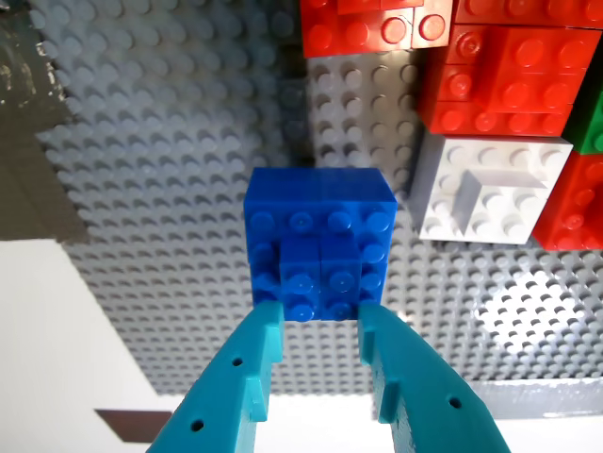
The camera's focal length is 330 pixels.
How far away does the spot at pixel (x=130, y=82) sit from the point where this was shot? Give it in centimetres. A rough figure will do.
Approximately 9cm
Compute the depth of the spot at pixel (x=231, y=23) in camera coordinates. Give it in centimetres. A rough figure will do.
Approximately 8cm
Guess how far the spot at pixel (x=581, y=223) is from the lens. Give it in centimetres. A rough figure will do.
Approximately 9cm
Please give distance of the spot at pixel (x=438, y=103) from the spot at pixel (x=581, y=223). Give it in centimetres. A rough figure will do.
Approximately 5cm
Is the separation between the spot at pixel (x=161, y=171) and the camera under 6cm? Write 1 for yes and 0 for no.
0
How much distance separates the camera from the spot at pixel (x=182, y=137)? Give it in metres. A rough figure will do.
Approximately 0.10m
